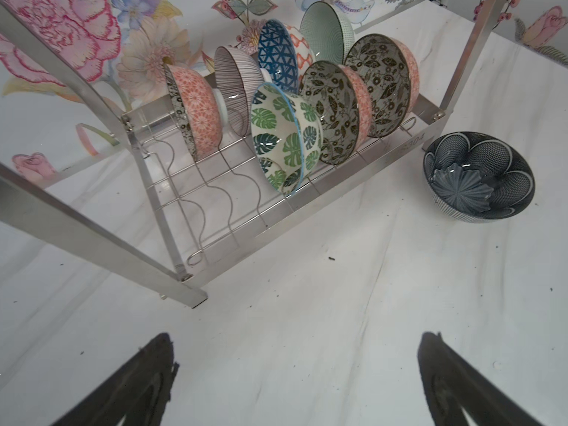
Prompt: Please report the distance between the lens and the spot at (513, 363).
Response: 24.1 cm

Prompt: How far does the camera sit from the spot at (53, 342)?
Response: 31.8 cm

Prompt: How far back from the lens is the spot at (429, 274)?
Response: 28.8 cm

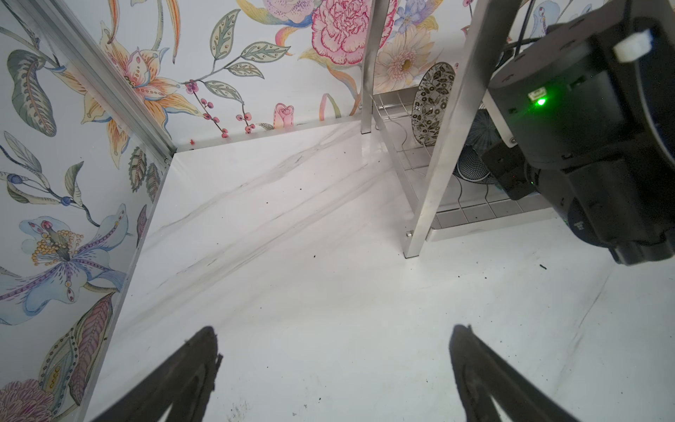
Prompt: Please report the distance between the lens and the spot at (326, 180).
Response: 43.2 cm

Prompt: How far does the camera sit from the spot at (549, 103)?
Response: 12.7 cm

Prompt: How far back from the lens is the spot at (57, 327)?
Response: 31.0 cm

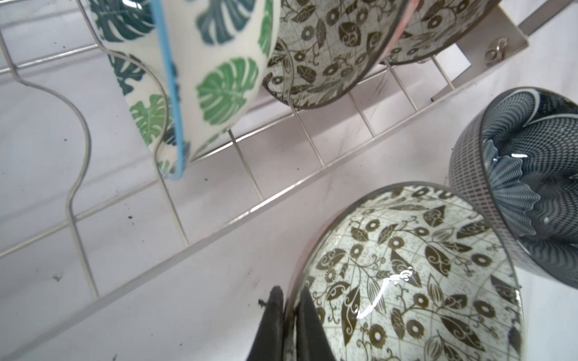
Prompt: Please report the distance between the lens and the spot at (469, 209).
Response: 10.0 cm

Prompt: How far does the camera sit from the spot at (54, 19)?
Response: 15.6 cm

Prompt: How far back from the lens is the spot at (117, 56)?
Response: 11.5 cm

